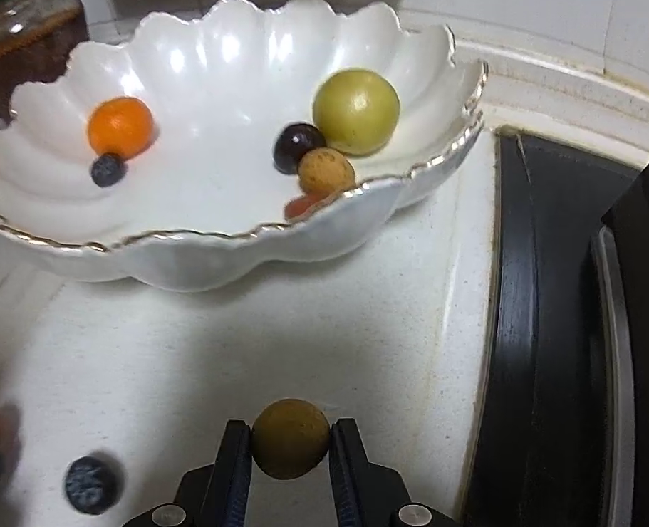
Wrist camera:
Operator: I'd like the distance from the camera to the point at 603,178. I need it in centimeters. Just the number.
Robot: 24.5
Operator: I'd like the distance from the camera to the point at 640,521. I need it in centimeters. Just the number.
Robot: 9.0
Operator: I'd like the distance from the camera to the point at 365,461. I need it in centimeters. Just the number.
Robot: 9.6
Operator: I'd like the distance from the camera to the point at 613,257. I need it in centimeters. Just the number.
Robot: 18.3
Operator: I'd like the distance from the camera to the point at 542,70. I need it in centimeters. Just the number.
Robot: 28.2
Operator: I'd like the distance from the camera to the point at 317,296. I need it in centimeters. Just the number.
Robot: 19.1
